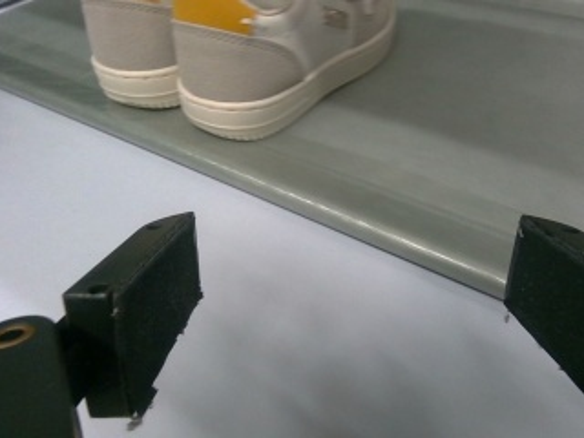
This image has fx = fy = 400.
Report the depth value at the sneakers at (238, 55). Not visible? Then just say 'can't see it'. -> 6.7 inches
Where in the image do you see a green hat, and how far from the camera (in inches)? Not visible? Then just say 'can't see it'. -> can't see it
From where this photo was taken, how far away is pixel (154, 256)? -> 3.0 inches
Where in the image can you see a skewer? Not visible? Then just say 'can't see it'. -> can't see it
